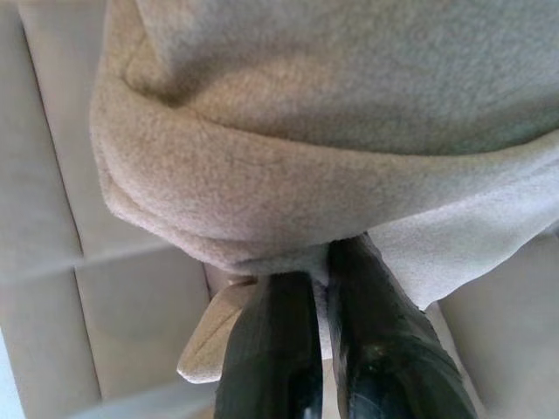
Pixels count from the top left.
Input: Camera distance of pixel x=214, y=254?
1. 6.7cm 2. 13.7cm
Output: 1
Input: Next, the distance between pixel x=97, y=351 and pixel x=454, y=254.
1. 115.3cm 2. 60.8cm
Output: 1
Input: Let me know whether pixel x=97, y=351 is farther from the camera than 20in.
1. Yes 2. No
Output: 1
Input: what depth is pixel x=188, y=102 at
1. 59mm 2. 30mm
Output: 1
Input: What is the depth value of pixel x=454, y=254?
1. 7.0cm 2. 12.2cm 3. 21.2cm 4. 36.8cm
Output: 2
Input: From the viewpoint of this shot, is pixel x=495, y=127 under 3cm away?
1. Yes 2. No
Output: 2
